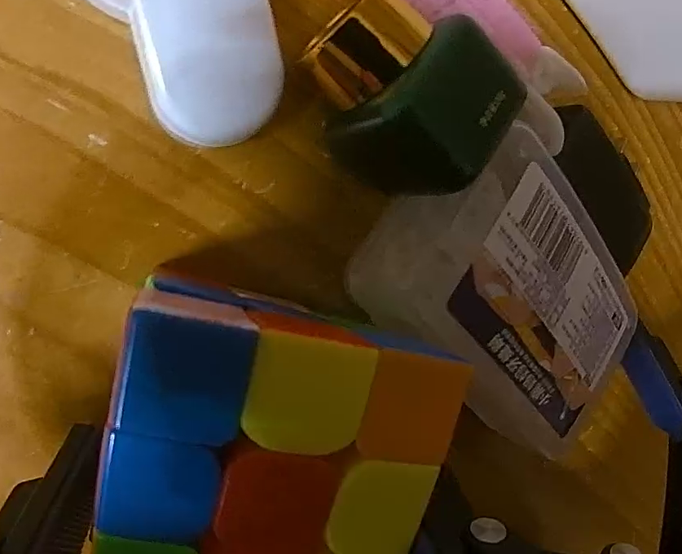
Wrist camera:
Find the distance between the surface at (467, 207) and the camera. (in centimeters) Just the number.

12.1

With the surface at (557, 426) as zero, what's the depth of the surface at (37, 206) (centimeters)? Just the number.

-4.2

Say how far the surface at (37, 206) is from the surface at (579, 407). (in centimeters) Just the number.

17.1

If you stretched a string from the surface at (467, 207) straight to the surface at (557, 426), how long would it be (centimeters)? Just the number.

7.9

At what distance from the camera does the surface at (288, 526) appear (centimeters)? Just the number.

8.1

